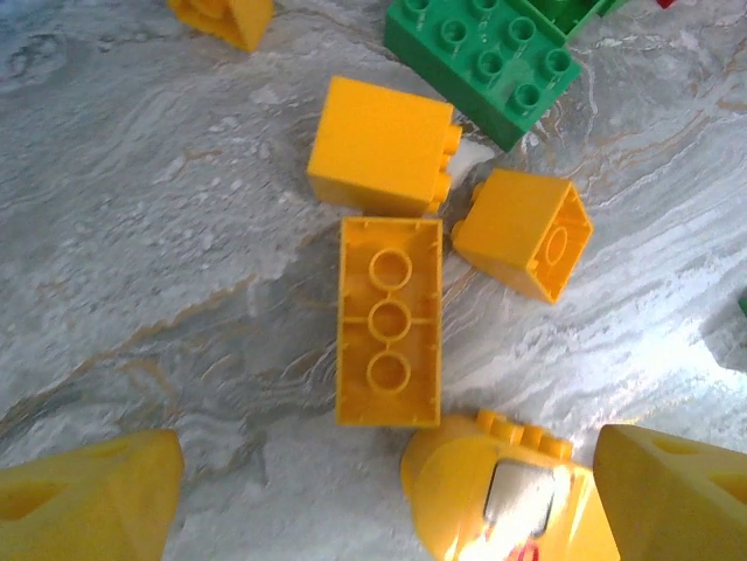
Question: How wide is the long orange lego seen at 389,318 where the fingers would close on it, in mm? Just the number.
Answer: 31

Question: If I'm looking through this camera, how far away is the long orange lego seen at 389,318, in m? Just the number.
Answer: 0.146

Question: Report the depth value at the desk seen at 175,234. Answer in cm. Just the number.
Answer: 16.3

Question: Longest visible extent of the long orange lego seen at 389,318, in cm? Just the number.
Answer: 6.3

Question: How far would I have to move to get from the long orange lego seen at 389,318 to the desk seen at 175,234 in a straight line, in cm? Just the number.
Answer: 8.3

